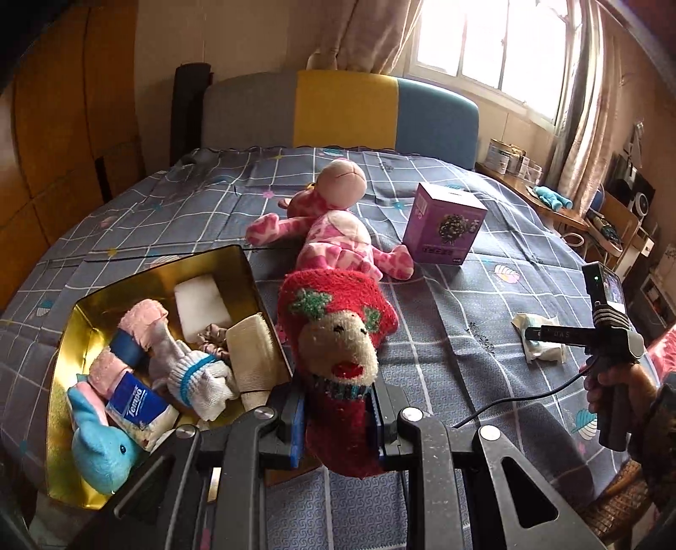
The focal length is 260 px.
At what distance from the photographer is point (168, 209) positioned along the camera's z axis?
506mm

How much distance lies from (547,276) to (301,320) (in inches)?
23.41

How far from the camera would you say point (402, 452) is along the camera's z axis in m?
0.06

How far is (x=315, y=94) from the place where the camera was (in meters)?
0.74

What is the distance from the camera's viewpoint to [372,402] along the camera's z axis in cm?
8.5

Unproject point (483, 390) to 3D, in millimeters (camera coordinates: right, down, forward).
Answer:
(160, 103, 234)

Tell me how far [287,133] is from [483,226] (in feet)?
2.42

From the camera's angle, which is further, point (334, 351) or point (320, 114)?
point (320, 114)

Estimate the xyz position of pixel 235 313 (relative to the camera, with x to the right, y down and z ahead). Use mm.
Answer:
(-119, 22, 291)

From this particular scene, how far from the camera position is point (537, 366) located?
0.897ft

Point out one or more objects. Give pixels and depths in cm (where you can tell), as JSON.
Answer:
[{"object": "white sock", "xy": [199, 377], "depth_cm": 18.8}, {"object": "pink spotted plush", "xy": [338, 237], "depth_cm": 27.9}, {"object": "open gold tin", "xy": [85, 305]}, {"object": "blue plush", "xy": [102, 457]}, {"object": "Tempo tissue pack", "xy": [135, 402], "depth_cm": 17.1}, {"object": "purple box", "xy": [444, 229], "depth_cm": 35.9}]

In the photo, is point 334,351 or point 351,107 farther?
point 351,107

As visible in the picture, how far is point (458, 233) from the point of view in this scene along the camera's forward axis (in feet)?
1.20

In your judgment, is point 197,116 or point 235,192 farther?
point 197,116

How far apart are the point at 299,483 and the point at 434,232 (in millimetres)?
362

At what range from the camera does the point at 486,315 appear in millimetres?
338

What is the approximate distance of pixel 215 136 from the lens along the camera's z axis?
79.3 centimetres

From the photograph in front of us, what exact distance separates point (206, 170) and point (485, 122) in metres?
1.37
